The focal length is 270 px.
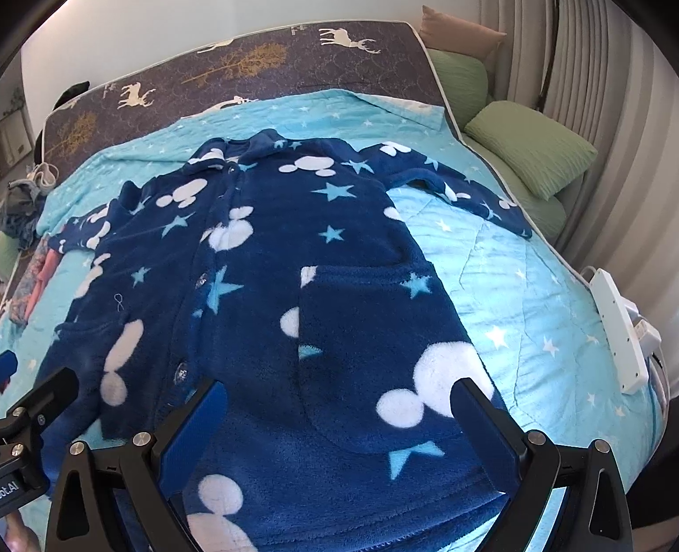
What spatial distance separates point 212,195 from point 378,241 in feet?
0.78

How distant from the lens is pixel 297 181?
1.163 ft

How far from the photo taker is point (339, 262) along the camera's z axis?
0.773 feet

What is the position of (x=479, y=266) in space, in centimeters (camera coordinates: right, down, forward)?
(17.5, -1.4, 31.0)

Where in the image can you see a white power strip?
(616, 327)

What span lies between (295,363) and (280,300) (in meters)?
0.06

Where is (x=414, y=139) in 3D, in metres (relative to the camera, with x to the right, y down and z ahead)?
(0.223, -0.415, 0.728)

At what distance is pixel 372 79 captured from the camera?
0.81m

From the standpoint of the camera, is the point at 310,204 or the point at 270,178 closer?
the point at 310,204

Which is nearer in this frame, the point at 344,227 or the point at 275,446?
the point at 275,446

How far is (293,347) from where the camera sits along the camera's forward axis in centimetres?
17.5

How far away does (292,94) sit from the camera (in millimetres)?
790

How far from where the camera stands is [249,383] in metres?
0.16

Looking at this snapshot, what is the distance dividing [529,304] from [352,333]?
251 mm

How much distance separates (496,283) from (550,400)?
15.5cm

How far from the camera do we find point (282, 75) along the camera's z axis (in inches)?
31.53

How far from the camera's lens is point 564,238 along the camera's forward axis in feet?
2.61

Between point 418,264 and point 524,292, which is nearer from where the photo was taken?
point 418,264
